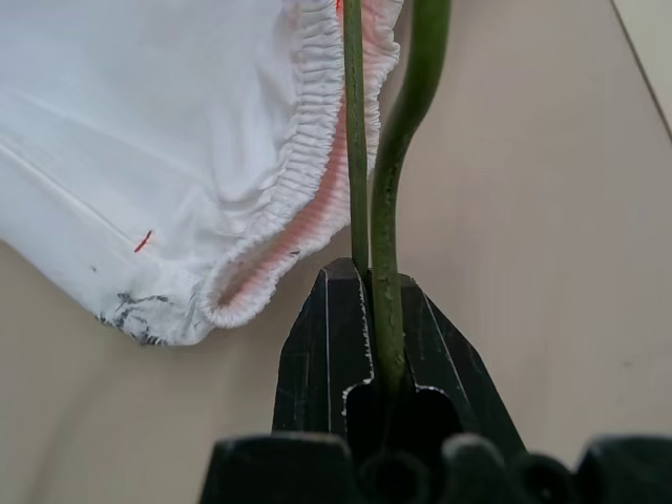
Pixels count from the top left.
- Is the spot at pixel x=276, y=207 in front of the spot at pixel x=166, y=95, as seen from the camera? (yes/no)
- Yes
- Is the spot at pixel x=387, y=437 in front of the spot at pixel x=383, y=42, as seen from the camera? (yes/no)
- Yes
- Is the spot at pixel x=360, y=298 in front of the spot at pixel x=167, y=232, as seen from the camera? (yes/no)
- Yes
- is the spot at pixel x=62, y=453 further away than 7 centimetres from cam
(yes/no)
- Yes
